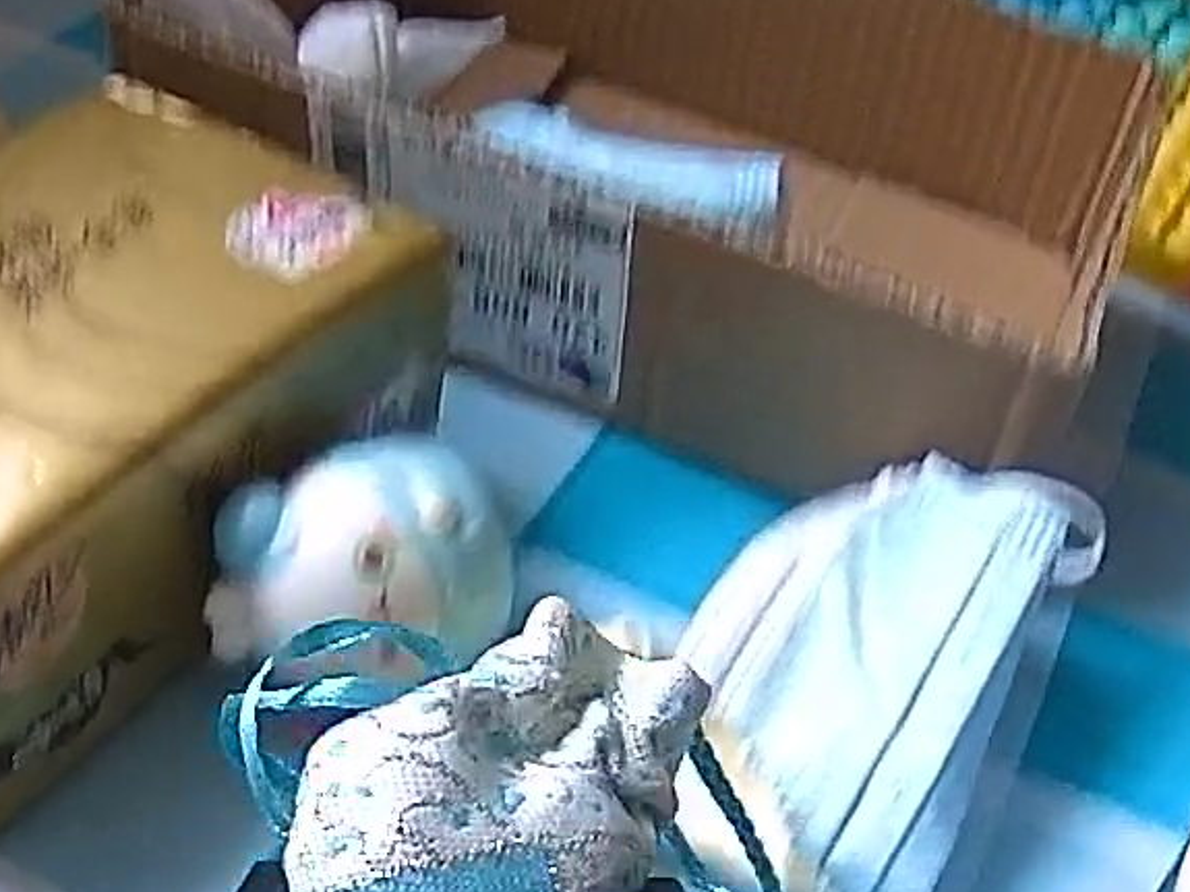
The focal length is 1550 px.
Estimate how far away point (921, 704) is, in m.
0.255
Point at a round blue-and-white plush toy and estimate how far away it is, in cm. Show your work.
Position in the image: (379, 526)
Edges: (216, 549), (512, 549)
Apparent size = 512 - 216 = 296 px
True size ≈ 5.1 cm
Depth = focal length × true size / apparent size = 1550 × 5.1 / 296 = 26.7 cm
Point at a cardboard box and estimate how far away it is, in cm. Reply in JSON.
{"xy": [965, 154], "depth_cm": 38.6}
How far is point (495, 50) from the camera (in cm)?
43.4
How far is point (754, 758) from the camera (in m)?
0.254
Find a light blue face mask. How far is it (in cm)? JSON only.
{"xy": [861, 638], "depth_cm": 26.4}
